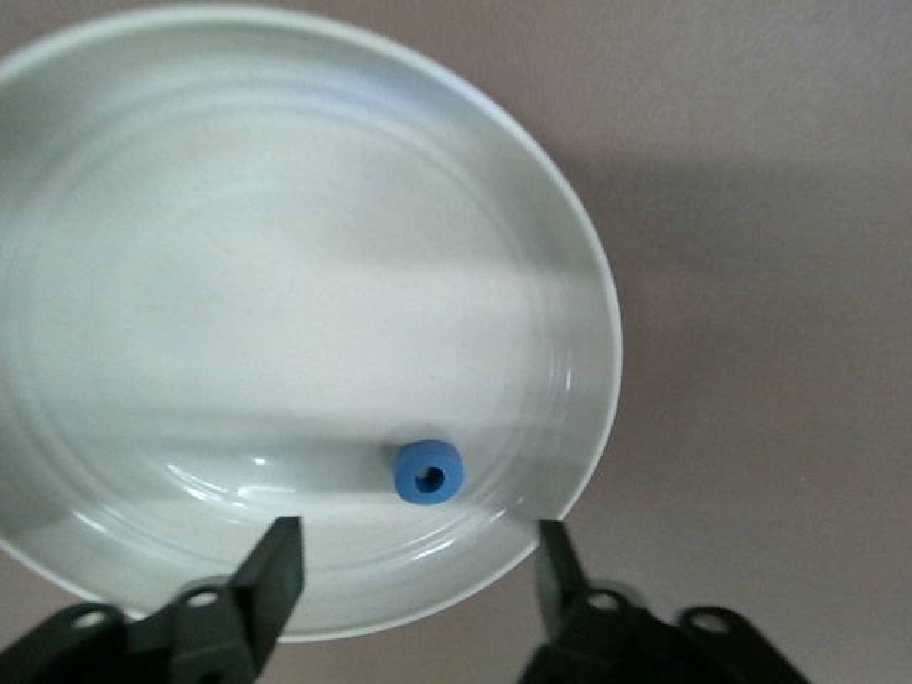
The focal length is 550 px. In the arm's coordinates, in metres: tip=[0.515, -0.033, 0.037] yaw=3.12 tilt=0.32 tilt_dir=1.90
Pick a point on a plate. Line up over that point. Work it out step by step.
Plate: at (292, 260)
Spot straight below the gripper: (417, 483)
Gap right in the picture ≈ -0.034 m
Gap up in the picture ≈ 0.078 m
Picture right, in the arm's axes = (cos(yaw), sin(yaw)) = (cos(3.12), sin(3.12)) = (-1.000, 0.022)
Picture up, in the arm's axes = (-sin(yaw), cos(yaw)) = (-0.022, -1.000)
Move = gap right · picture right + gap up · picture up = -0.034 · (-1.000, 0.022) + 0.078 · (-0.022, -1.000) = (0.032, -0.079) m
Target = tip + move = (0.515, -0.033) + (0.032, -0.079) = (0.547, -0.112) m
Distance to move = √(0.032² + (-0.079)²) = 0.085 m
Lined up before the move (within 0.02 m)? 0.085 ≥ 0.02, so no
